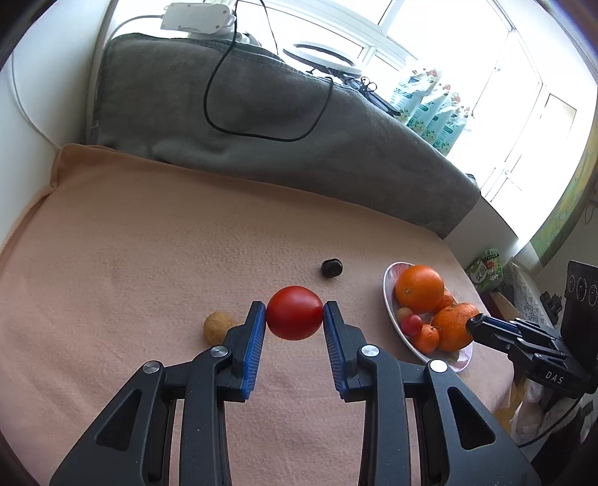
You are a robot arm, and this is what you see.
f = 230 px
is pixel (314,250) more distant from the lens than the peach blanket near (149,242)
Yes.
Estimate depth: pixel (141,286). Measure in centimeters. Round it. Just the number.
17
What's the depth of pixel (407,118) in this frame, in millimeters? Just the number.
472
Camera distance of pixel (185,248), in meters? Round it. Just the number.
0.22
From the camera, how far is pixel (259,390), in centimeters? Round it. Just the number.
15
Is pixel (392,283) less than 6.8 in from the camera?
No.
